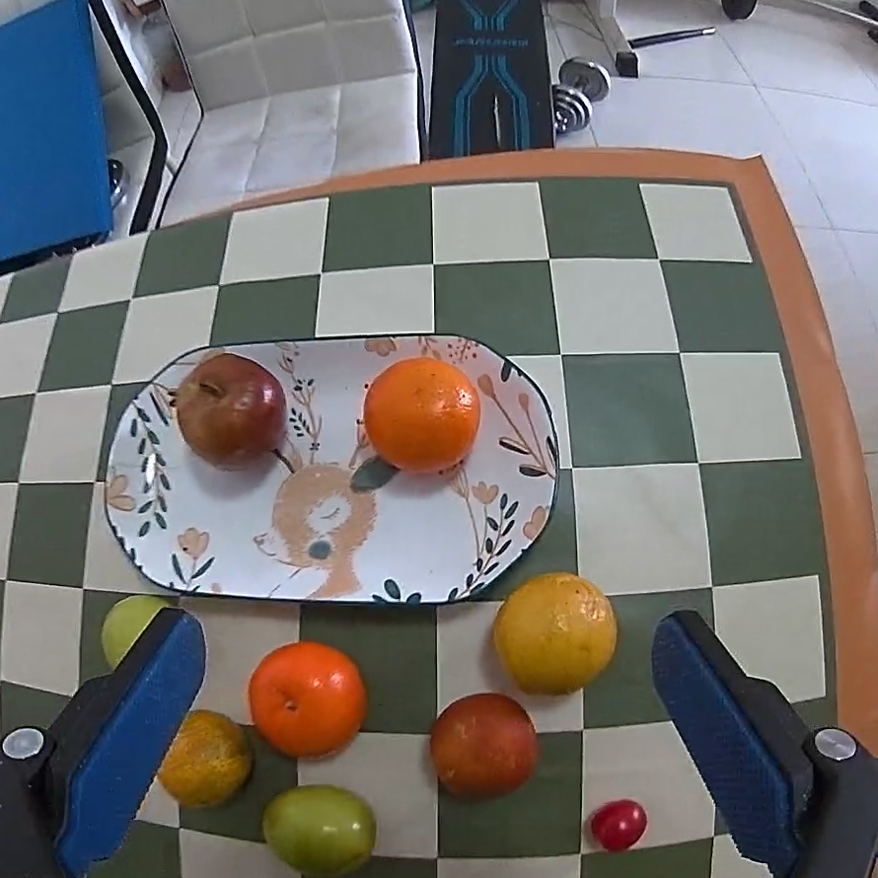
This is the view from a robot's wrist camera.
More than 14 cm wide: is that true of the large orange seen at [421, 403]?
No

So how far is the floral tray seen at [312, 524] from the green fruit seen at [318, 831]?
Around 17.3 cm

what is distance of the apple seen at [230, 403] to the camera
Around 31.6 cm

